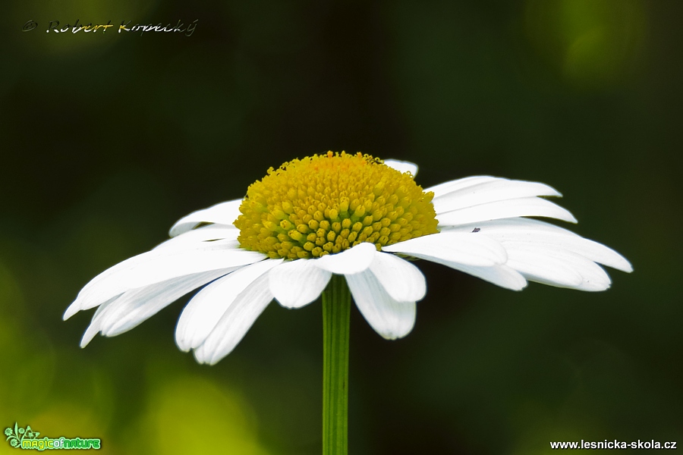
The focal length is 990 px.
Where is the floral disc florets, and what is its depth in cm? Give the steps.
Pixel: (332, 206)
Edges: (234, 221), (433, 196)
Apparent size = sqrt((433 - 234)^2 + (221 - 196)^2) = 201 px
Real size: about 1.8 cm
Distance = focal length * real size / apparent size = 990 * 1.8 / 201 = 8.9 cm
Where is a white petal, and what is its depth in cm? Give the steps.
Pixel: (157, 272)
Edges: (64, 313), (263, 254)
Apparent size = sqrt((263 - 64)^2 + (313 - 254)^2) = 208 px
Real size: about 1.8 cm
Distance = focal length * real size / apparent size = 990 * 1.8 / 208 = 8.6 cm
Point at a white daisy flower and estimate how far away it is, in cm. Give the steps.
Pixel: (341, 243)
Edges: (83, 288), (618, 254)
Apparent size = sqrt((618 - 83)^2 + (288 - 254)^2) = 536 px
Real size: about 4.6 cm
Distance = focal length * real size / apparent size = 990 * 4.6 / 536 = 8.5 cm
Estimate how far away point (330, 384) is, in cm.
8.0
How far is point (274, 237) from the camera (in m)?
0.088
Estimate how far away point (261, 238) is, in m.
0.089
